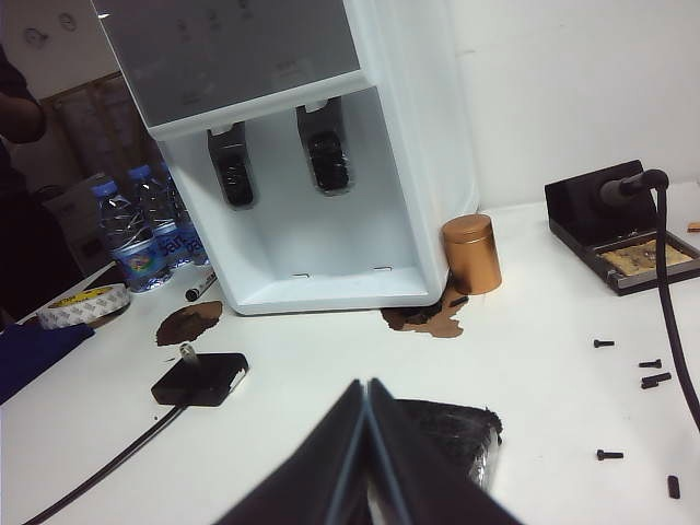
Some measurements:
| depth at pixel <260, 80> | 40cm |
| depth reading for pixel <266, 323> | 54cm |
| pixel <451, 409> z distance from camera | 30cm |
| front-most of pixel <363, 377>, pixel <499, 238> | pixel <363, 377> |
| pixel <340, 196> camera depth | 49cm |
